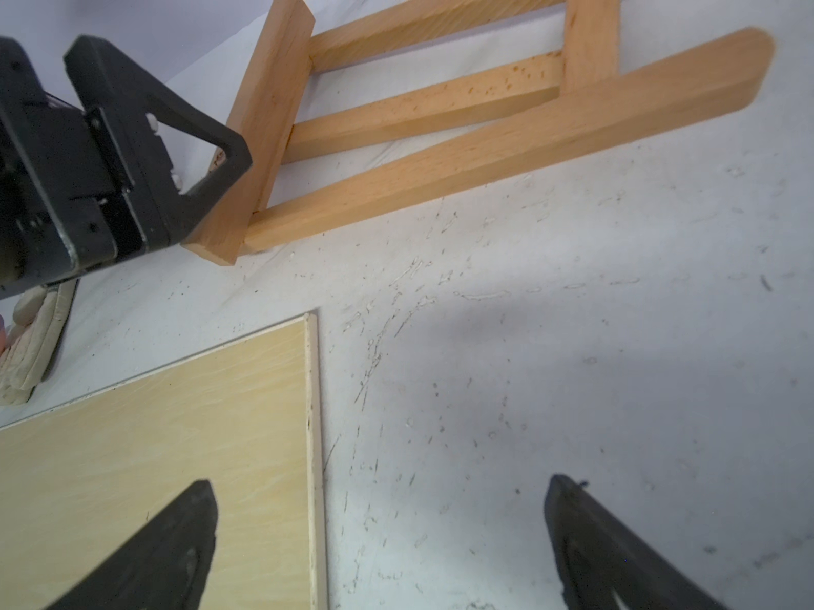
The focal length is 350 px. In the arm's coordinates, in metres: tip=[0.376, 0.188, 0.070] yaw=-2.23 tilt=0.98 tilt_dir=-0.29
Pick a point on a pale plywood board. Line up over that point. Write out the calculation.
Pale plywood board: pixel (76, 475)
Where the gripper would land: (442, 488)
Error right in the picture ≈ -0.289 m
Error up in the picture ≈ -0.001 m
Picture right, in the arm's axes = (cos(yaw), sin(yaw)) = (cos(-2.23), sin(-2.23)) = (-0.612, -0.790)
Picture up, in the arm's axes = (-sin(yaw), cos(yaw)) = (0.790, -0.612)
Move = error right × picture right + error up × picture up = -0.289 × (-0.612, -0.790) + (-0.001) × (0.790, -0.612) = (0.176, 0.229) m
Target = tip + move = (0.376, 0.188) + (0.176, 0.229) = (0.552, 0.417) m
Length of the move = √(0.176² + 0.229²) = 0.289 m
Lined up before moving (within 0.02 m)? 0.289 ≥ 0.02, so no
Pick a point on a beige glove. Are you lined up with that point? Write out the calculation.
Beige glove: pixel (11, 378)
Where the gripper would land: (442, 488)
Error right in the picture ≈ -0.418 m
Error up in the picture ≈ 0.076 m
Picture right, in the arm's axes = (cos(yaw), sin(yaw)) = (cos(-2.23), sin(-2.23)) = (-0.612, -0.790)
Picture up, in the arm's axes = (-sin(yaw), cos(yaw)) = (0.790, -0.612)
Move = error right × picture right + error up × picture up = -0.418 × (-0.612, -0.790) + 0.076 × (0.790, -0.612) = (0.316, 0.284) m
Target = tip + move = (0.376, 0.188) + (0.316, 0.284) = (0.692, 0.472) m
Length of the move = √(0.316² + 0.284²) = 0.425 m
Lined up (within 0.02 m)? 0.425 ≥ 0.02, so no
